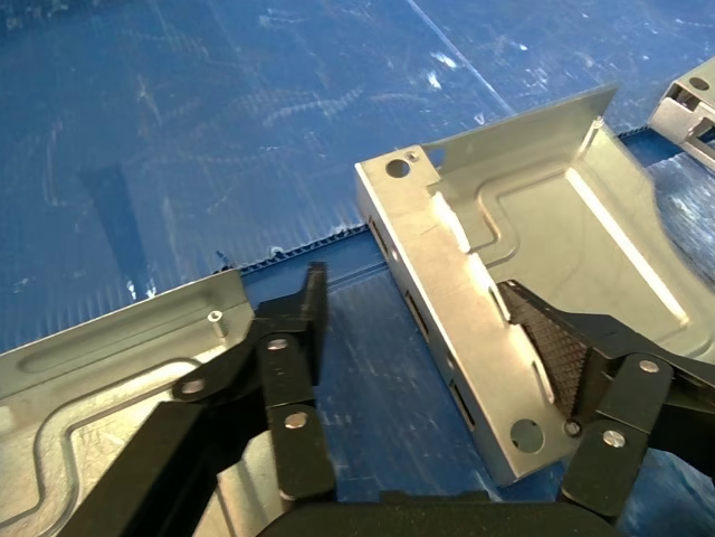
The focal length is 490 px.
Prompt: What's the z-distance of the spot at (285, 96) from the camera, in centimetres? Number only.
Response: 22.7

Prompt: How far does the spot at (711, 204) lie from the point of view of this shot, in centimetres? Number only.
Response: 19.3

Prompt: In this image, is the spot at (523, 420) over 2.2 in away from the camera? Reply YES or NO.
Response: YES

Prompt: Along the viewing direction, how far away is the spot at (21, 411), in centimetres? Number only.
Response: 14.1

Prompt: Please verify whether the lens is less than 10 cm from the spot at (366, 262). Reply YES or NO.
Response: NO

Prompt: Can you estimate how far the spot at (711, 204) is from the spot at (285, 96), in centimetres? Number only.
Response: 18.9

